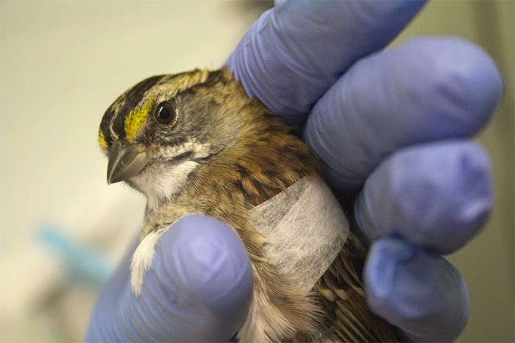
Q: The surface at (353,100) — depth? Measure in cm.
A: About 10.1 cm from the camera.
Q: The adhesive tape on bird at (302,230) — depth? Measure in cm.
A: About 10.7 cm from the camera.
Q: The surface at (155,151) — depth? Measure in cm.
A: About 11.9 cm from the camera.
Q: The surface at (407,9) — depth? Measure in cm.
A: About 10.0 cm from the camera.
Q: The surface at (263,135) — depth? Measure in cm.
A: About 12.1 cm from the camera.
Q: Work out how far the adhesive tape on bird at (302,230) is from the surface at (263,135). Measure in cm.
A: Estimated: 2.7 cm.
